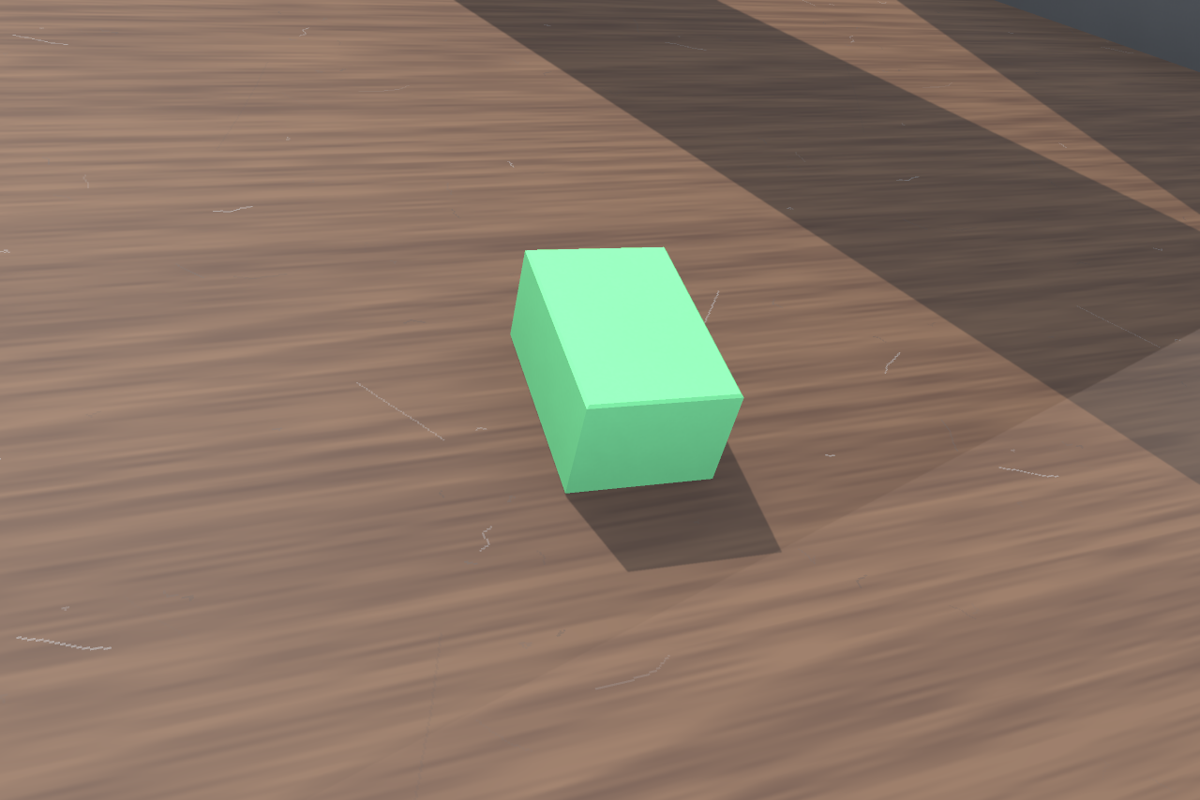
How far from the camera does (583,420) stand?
191mm

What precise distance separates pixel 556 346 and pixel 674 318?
24mm

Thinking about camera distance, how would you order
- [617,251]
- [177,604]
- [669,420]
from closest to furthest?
[177,604] → [669,420] → [617,251]

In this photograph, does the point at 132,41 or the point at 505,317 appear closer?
the point at 505,317

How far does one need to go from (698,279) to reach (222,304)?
0.355 feet

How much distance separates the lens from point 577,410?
7.63 inches

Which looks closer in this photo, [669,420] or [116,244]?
[669,420]

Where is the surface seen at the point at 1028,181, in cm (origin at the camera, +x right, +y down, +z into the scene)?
(12.9, -6.6, 33.1)

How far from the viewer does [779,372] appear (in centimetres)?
24.3

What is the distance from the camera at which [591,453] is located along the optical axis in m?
0.198

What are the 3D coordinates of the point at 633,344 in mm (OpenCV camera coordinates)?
(6, -10, 203)

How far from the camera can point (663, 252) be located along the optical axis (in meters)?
0.227

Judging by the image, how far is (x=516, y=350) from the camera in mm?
230

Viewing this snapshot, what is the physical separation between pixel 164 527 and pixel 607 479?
0.254 ft

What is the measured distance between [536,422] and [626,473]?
0.076 ft

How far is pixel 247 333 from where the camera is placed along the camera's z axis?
0.220 meters

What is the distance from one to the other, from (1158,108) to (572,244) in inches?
9.87

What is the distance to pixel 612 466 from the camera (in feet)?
0.665

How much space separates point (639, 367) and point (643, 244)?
76mm

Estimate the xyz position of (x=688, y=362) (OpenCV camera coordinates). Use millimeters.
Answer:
(16, -7, 203)

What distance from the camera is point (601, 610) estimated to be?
18.7 cm

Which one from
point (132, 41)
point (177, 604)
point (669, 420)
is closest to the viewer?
point (177, 604)
